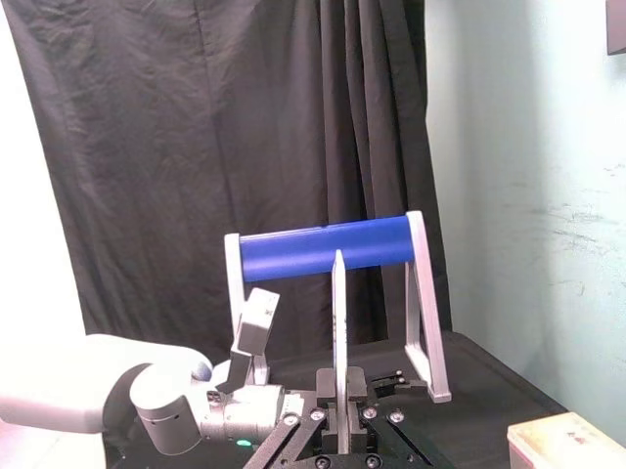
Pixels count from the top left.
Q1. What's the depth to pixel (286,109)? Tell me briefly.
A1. The camera is 1192 mm from pixel (286,109).

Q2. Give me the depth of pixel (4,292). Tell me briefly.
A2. It's 1463 mm away.

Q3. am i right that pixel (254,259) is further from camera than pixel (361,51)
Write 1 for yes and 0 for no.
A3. 0

